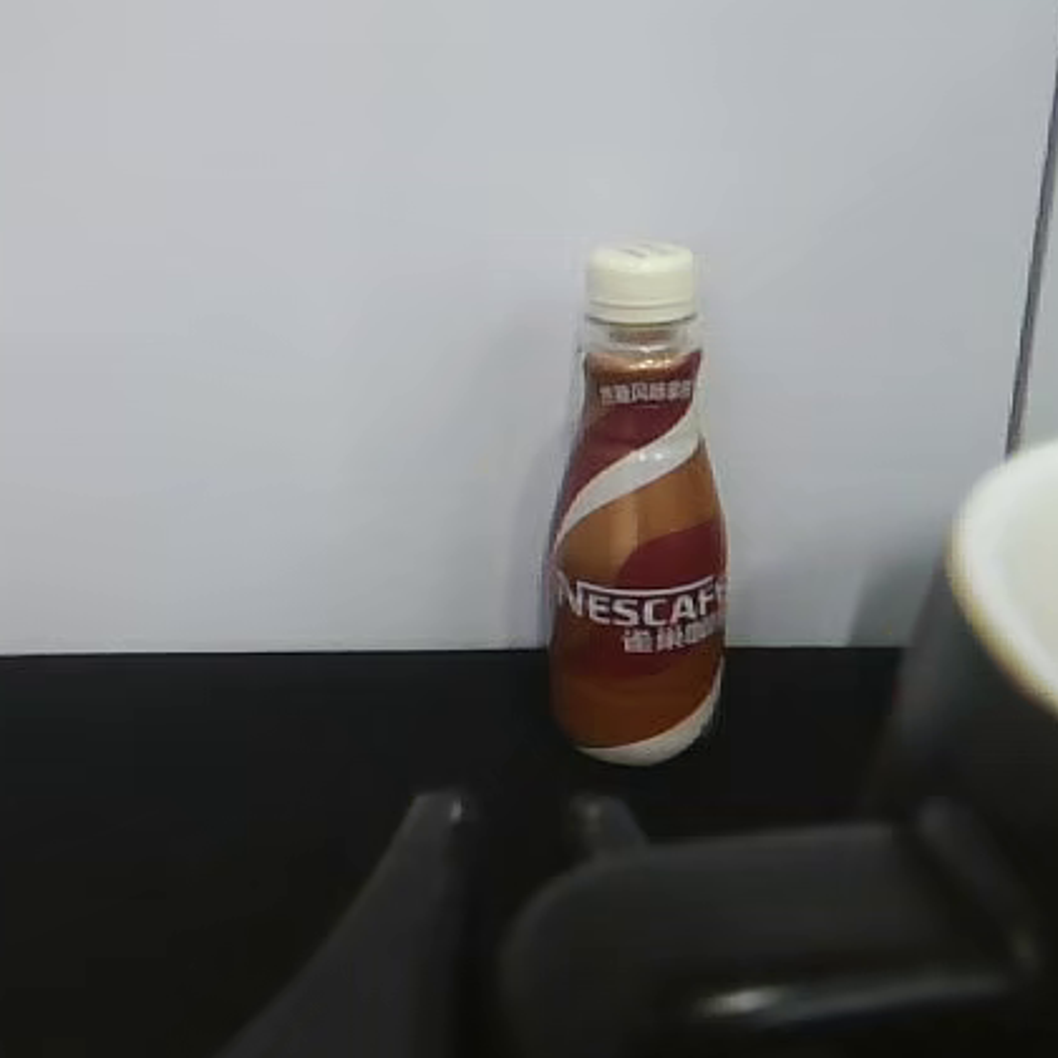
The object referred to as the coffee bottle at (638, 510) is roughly 0.158 metres long.
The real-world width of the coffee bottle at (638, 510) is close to 0.049 metres.
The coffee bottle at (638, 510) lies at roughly 0.369 metres from the camera.
